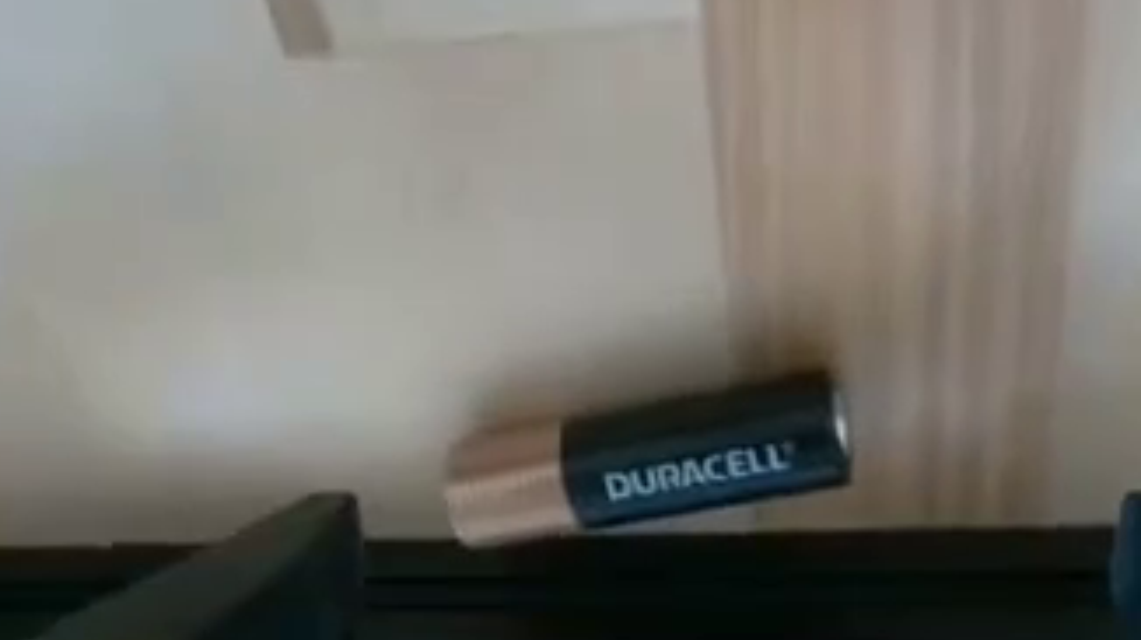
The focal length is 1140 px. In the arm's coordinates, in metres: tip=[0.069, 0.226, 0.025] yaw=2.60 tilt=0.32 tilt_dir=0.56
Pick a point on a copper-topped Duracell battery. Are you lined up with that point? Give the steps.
Copper-topped Duracell battery: at (743, 445)
Where the gripper would land: (760, 375)
Gap right in the picture ≈ -0.001 m
Gap up in the picture ≈ -0.008 m
Picture right, in the arm's axes = (cos(yaw), sin(yaw)) = (cos(2.60), sin(2.60)) = (-0.857, 0.516)
Picture up, in the arm's axes = (-sin(yaw), cos(yaw)) = (-0.516, -0.857)
Move = gap right × picture right + gap up × picture up = -0.001 × (-0.857, 0.516) + (-0.008) × (-0.516, -0.857) = (0.005, 0.006) m
Goal = tip + move = (0.069, 0.226) + (0.005, 0.006) = (0.074, 0.232) m
Length of the move = √(0.005² + 0.006²) = 0.008 m
Lined up (within 0.02 m)? 0.008 < 0.02, so yes
